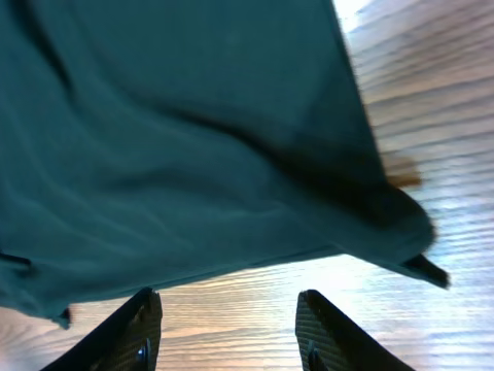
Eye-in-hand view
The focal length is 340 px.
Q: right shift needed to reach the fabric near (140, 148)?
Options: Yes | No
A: No
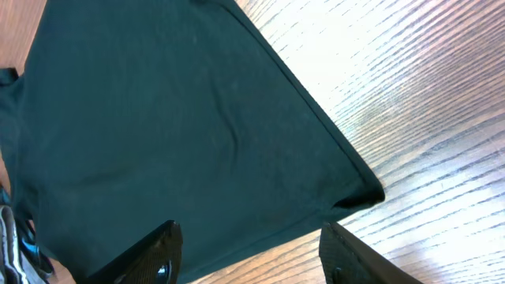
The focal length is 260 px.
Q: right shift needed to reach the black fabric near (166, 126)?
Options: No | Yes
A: No
